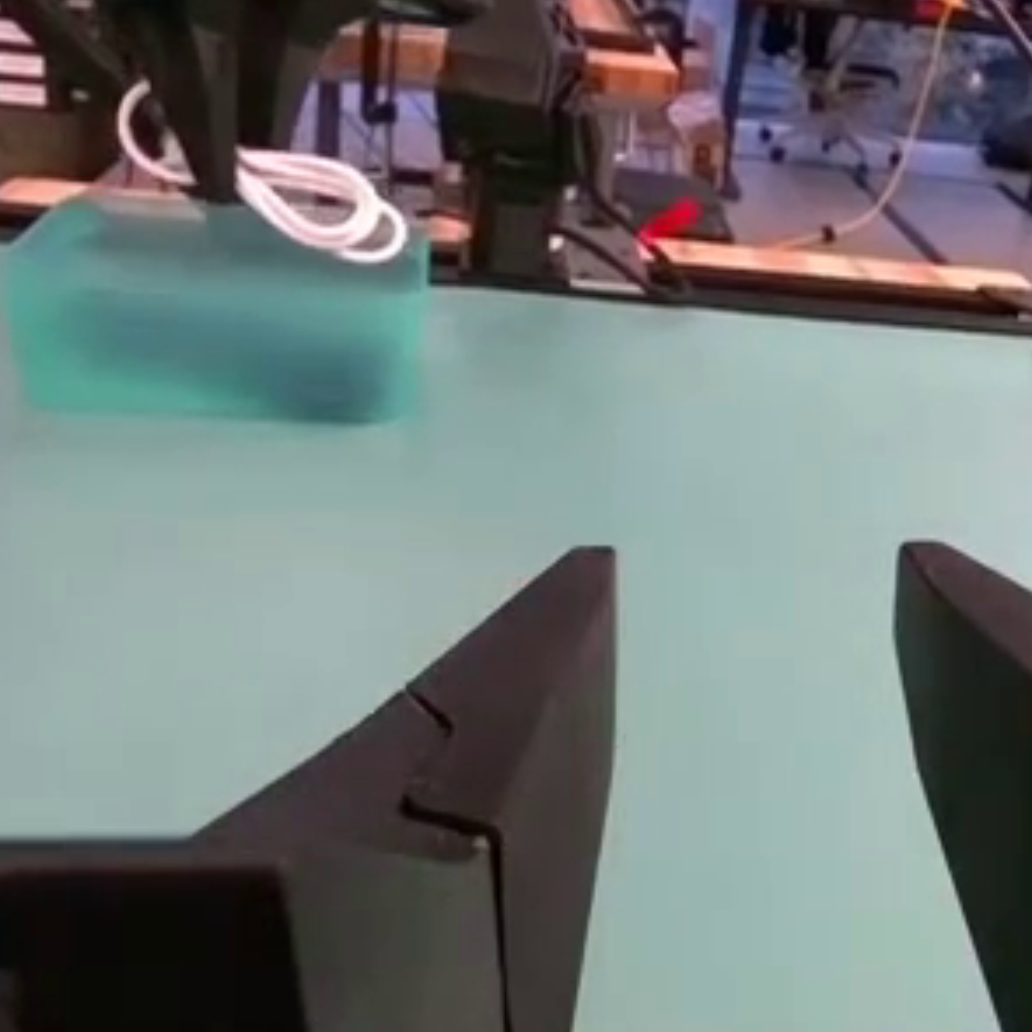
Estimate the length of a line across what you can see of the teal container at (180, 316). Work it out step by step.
True size ≈ 17.6 cm
Edges: (3, 301), (423, 319)
Apparent size = √((423 - 3)² + (319 - 301)²) = 420 px
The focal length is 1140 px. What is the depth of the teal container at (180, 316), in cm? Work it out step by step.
Distance from the camera = focal length · true size / apparent size = 1140 · 17.6 / 420 = 47.8 cm
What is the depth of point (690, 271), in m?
0.74
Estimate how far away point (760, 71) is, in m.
4.23
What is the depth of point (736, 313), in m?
0.72
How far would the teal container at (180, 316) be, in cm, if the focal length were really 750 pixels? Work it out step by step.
Distance from the camera = focal length · true size / apparent size = 750 · 17.6 / 420 = 31.4 cm
